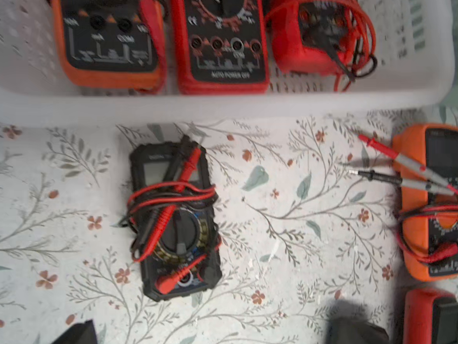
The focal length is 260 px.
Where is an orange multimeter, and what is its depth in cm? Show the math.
Pixel: (110, 39)
Opposite edges: (54, 24), (162, 18)
Size in pixels = √((162 - 54)² + (24 - 18)²) = 108 px
Actual size ≈ 7.5 cm
Distance = focal length × actual size / size in pixels = 260 × 7.5 / 108 = 18.1 cm
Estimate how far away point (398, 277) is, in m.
0.333
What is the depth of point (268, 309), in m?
0.272
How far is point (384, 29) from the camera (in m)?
0.255
